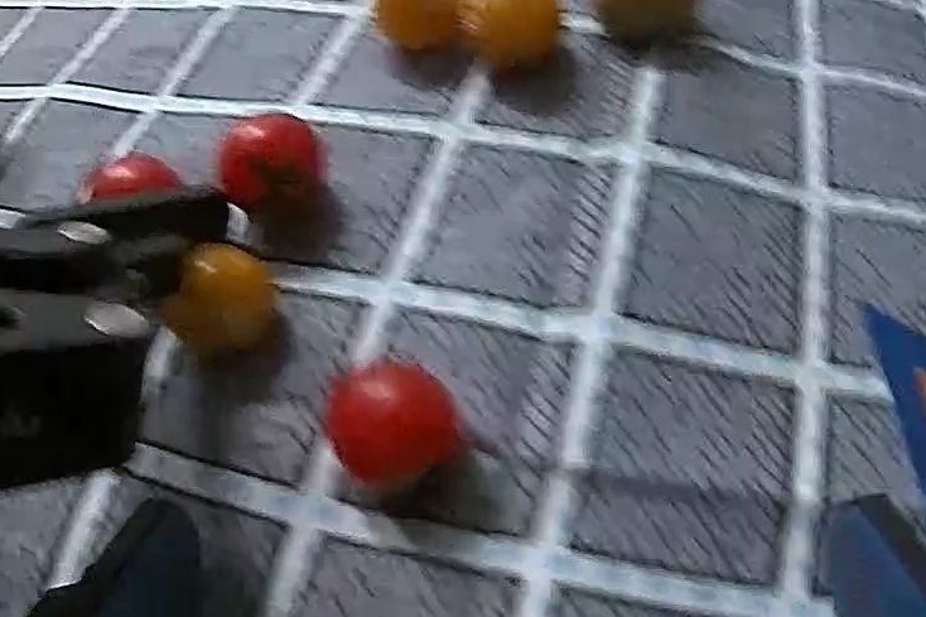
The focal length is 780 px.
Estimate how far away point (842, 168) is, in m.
0.157
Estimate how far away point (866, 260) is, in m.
0.143
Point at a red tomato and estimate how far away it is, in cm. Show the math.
Position in the image: (392, 420)
Edge pixels: (333, 446), (449, 396)
Apparent span = sqrt((449 - 333)**2 + (446 - 396)**2) = 126 px
Actual span ~ 1.9 cm
Distance = focal length * actual span / apparent span = 780 * 1.9 / 126 = 11.8 cm
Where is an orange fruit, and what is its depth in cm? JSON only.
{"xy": [414, 10], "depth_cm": 17.1}
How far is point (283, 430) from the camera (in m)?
0.126
